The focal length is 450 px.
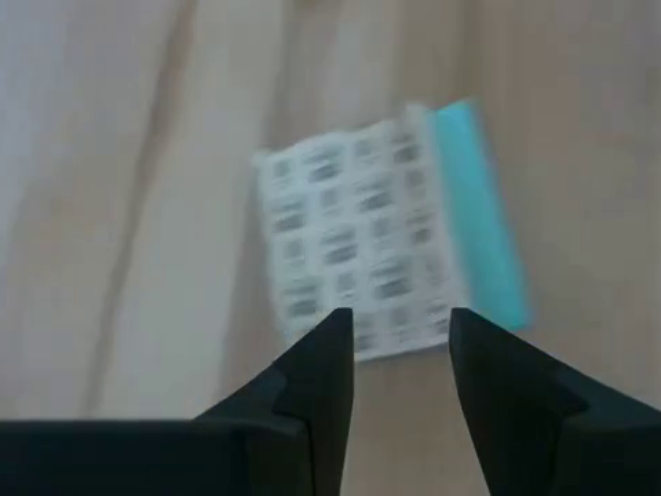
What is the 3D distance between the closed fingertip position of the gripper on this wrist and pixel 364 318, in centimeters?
3.4

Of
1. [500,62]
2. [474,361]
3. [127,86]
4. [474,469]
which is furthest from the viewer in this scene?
[127,86]

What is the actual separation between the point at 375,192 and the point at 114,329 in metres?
0.105

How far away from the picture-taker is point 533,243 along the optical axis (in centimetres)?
14.5

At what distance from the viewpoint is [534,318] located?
14.0cm

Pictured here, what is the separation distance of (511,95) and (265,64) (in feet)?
0.311

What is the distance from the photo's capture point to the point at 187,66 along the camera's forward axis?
0.183 metres

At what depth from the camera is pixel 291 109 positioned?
0.561 feet

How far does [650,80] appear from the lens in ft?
0.489

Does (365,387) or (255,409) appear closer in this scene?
(255,409)

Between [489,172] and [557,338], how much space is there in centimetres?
6.0

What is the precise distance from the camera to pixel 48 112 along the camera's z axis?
0.190 m

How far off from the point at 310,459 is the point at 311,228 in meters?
0.095

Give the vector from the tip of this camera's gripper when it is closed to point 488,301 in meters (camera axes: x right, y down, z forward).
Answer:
(0.029, -0.004, 0.021)

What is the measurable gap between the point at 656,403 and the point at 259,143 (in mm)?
159

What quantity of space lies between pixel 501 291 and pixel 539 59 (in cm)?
9.0

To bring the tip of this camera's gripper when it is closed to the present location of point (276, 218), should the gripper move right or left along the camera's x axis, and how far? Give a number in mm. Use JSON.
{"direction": "left", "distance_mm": 36}

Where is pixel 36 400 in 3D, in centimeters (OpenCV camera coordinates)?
(-10.4, 5.4, 16.4)

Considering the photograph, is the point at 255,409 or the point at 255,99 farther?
the point at 255,99

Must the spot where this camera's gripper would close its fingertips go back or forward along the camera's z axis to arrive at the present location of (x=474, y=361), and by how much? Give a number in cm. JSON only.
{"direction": "back", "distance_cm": 2.2}

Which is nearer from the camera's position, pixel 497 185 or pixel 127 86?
pixel 497 185

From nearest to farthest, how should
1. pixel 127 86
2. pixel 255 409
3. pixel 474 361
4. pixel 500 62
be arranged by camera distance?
pixel 255 409, pixel 474 361, pixel 500 62, pixel 127 86

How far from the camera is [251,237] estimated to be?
0.535ft

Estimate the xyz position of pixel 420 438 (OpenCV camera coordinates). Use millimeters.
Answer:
(29, 61, 139)

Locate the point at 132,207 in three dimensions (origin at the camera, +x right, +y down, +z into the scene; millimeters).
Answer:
(-74, -15, 174)

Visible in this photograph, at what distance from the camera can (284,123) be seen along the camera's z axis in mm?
170

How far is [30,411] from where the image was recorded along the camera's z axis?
0.164 meters
